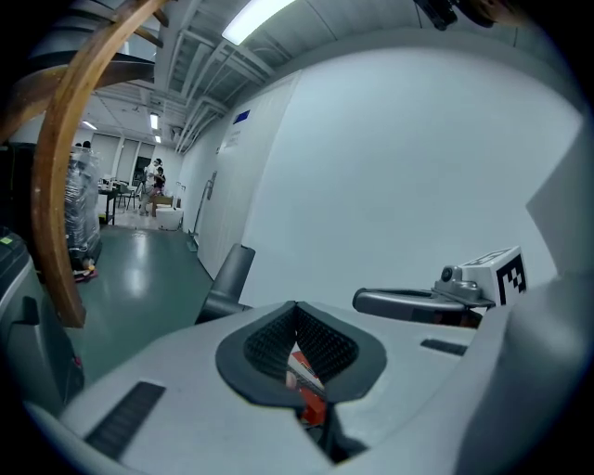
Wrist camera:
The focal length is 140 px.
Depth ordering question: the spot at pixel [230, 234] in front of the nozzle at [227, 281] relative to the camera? no
